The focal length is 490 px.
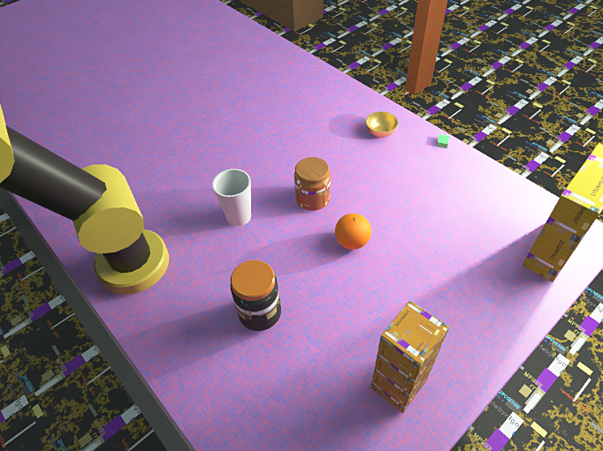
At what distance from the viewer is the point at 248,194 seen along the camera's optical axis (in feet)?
3.229

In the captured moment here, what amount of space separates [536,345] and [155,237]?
746mm

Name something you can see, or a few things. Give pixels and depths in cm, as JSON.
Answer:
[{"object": "box", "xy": [407, 355], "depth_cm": 64.5}, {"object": "cup", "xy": [237, 203], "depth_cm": 97.6}, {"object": "bowl", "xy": [381, 124], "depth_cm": 122.3}]

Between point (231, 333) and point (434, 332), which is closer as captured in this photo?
point (434, 332)

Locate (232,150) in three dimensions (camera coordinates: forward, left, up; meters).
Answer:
(1.193, 0.169, 0.185)

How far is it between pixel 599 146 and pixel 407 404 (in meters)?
0.566

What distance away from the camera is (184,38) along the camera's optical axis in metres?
1.524

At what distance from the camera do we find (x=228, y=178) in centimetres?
101.2

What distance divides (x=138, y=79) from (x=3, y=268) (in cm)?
95.1

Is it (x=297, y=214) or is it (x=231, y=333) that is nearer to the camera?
(x=231, y=333)

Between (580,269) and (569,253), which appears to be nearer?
(569,253)

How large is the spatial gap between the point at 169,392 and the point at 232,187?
0.423 meters

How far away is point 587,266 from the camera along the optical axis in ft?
3.107

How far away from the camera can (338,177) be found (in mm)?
1122

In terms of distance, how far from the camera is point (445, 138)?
1170mm

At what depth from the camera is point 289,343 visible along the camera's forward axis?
0.874 meters

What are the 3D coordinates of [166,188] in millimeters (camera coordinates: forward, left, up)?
(1122, 312, 86)

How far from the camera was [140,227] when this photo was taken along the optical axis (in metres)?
0.845
